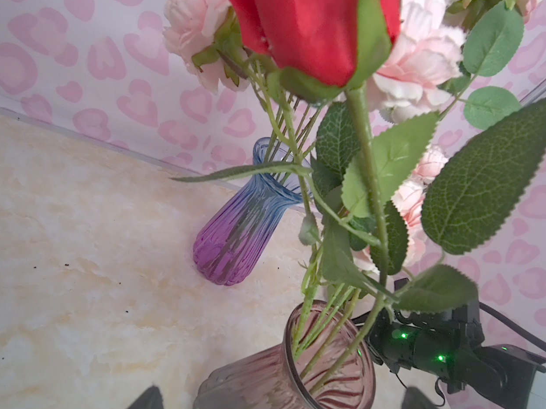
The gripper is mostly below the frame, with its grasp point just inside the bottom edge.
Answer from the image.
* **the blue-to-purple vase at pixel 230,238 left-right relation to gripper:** left
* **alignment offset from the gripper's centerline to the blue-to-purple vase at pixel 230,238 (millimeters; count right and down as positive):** [-69, 111]
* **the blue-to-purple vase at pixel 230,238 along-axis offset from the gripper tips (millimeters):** 331
